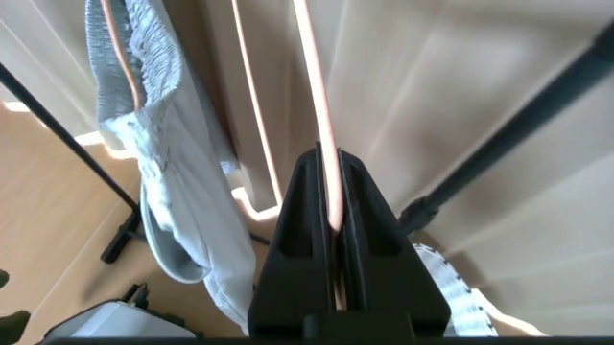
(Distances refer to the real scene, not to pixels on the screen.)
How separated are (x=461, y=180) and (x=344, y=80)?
24.5 cm

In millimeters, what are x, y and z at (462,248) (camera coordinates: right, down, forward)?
(388, 189, 759)

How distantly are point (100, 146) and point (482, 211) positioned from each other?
1327 mm

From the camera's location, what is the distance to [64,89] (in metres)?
0.82

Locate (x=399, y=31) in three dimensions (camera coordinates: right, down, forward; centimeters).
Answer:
(11.3, -16.8, 36.9)

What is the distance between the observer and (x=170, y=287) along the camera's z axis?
1043 millimetres

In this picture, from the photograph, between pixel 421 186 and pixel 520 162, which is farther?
pixel 421 186

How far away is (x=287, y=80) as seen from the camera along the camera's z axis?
1.876 feet

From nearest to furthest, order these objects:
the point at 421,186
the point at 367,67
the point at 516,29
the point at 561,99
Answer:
1. the point at 561,99
2. the point at 516,29
3. the point at 367,67
4. the point at 421,186

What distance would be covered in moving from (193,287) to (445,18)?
1.05m

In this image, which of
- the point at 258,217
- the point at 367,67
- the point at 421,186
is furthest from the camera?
the point at 258,217

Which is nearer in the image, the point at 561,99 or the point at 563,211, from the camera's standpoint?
the point at 561,99

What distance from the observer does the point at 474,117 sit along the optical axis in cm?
42.6

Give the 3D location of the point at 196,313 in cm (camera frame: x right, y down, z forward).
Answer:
(-35.8, 46.7, 101.3)

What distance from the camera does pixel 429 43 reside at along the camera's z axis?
14.69 inches

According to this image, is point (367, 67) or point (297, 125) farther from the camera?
point (297, 125)

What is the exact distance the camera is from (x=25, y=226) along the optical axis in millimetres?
1096

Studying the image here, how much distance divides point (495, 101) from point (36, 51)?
0.89 meters

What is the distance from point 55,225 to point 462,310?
1.34 m

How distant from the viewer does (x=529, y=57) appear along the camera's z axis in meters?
0.33

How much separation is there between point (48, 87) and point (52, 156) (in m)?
0.53

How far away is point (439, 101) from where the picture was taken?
0.43 meters

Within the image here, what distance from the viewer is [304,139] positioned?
2.295 ft
